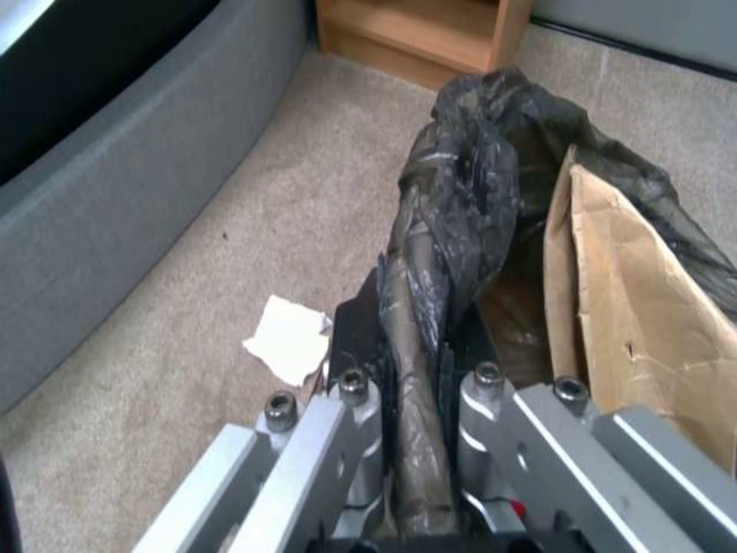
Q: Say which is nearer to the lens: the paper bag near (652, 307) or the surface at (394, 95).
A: The paper bag near (652, 307).
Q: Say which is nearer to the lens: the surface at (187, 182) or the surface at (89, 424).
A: The surface at (89, 424).
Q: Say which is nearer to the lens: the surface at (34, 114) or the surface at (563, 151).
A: The surface at (563, 151).
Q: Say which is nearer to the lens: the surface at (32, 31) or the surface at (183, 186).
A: The surface at (32, 31).
